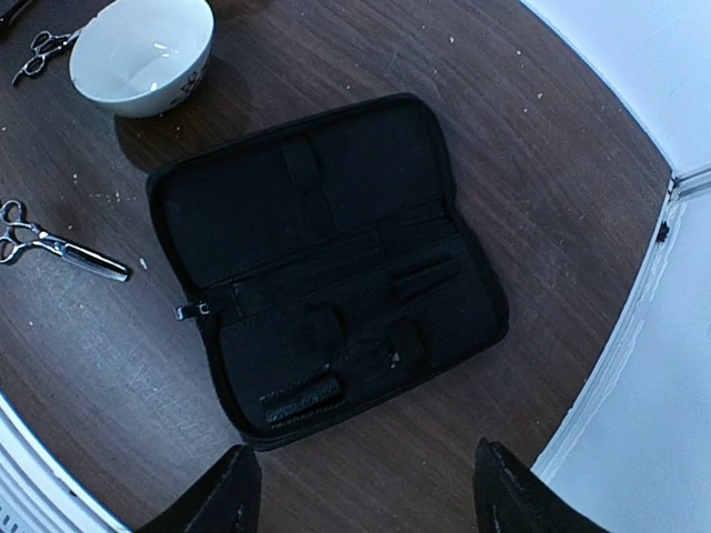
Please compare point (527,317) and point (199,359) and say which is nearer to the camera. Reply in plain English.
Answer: When point (527,317) and point (199,359) are compared by distance to the camera, the closer is point (199,359).
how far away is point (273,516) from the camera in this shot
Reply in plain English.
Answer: The distance from the camera to point (273,516) is 0.241 metres.
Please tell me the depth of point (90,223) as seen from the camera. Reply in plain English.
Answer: In camera coordinates, point (90,223) has a depth of 0.245 metres.
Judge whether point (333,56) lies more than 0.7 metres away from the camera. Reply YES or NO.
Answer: NO
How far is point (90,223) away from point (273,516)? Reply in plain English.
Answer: The Euclidean distance from point (90,223) to point (273,516) measures 0.271 metres.
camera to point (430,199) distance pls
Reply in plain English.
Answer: Looking through the camera, point (430,199) is about 0.291 metres away.
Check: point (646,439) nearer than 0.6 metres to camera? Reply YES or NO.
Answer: YES
